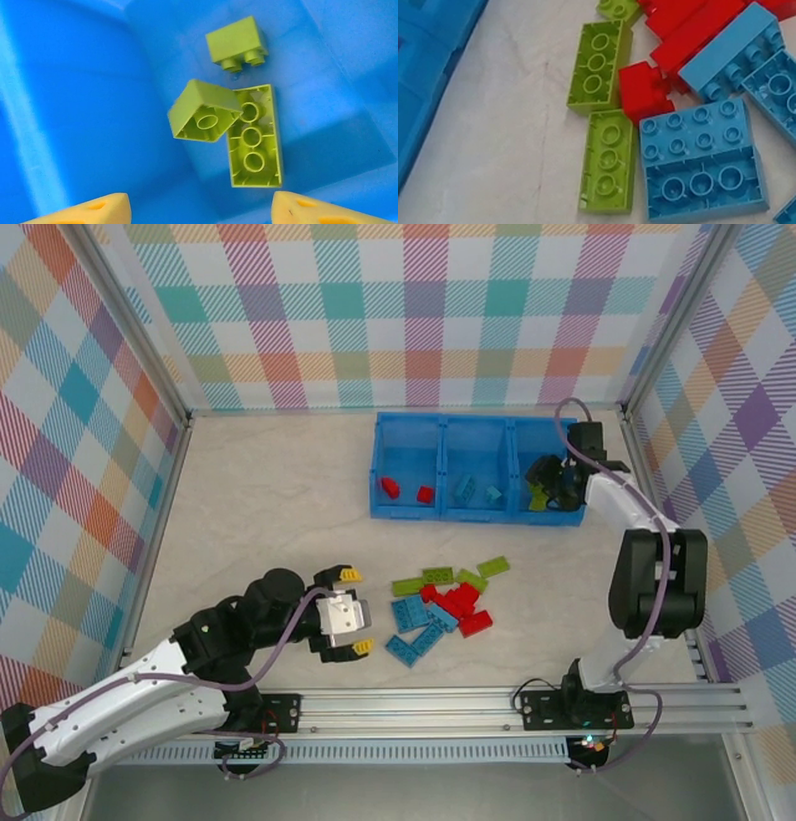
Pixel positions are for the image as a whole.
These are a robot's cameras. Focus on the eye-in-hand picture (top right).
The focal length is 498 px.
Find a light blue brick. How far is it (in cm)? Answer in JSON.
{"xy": [703, 161], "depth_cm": 27.4}
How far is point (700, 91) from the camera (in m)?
0.283
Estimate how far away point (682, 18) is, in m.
0.311
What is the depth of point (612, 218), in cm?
29.8
